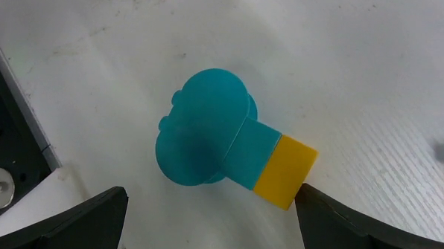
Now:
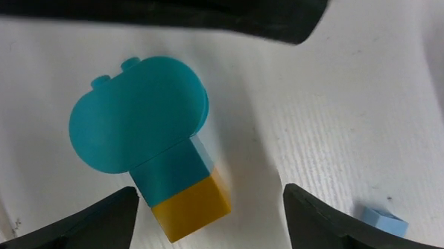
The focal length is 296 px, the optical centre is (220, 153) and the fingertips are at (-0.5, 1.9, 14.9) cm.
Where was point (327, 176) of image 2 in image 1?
[390, 127]
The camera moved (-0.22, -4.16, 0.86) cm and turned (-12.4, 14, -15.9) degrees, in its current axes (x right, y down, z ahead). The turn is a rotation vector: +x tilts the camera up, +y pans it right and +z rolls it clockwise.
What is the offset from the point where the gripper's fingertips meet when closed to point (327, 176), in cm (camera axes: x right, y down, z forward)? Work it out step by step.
Match in image 1: (390, 127)
Lens distortion: small
Without the rotation = (390, 127) rotated by (12.4, -14, 15.9) degrees = (317, 102)
Shift in y = 102 − 176 = -74 px
Pixels from centre = 102 − 153 = -51 px
Depth = (focal length × move down − pixels from centre × move ahead) / shift = (296 × (-4.16) − (-51) × 0.86) / (-74) = (-1231.36 − (-43.86)) / (-74) = -1187.5 / (-74) = 16.0 cm
Right of the camera = (x − centre x) × depth / focal length = (327 − 220) × 16.0 / 296 = 5.8 cm
Down from the camera = (y − centre y) × depth / focal length = (176 − 153) × 16.0 / 296 = 1.2 cm
From the fingertips = (right, down, depth) − fingertips = (5.8, 1.2, 16.0) − (-0.5, 1.9, 14.9) = (6.3, -0.7, 1.1) cm
Between the fingers? no
